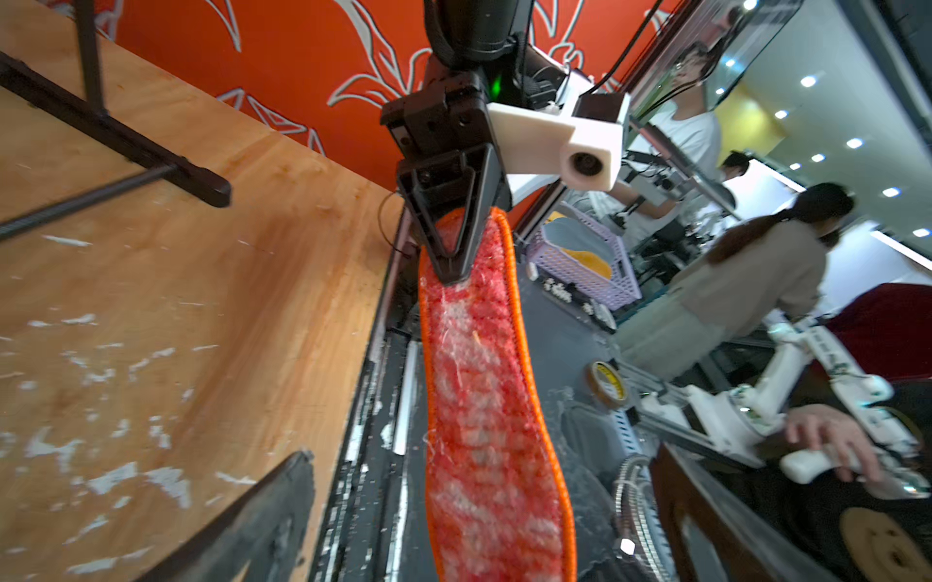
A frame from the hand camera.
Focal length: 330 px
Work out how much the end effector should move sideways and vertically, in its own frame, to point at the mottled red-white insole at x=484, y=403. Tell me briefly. Move 0.6 centimeters to the right and 4.0 centimeters down.
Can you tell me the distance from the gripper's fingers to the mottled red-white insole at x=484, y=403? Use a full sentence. The mottled red-white insole at x=484, y=403 lies roughly 7.4 centimeters from the fingertips.
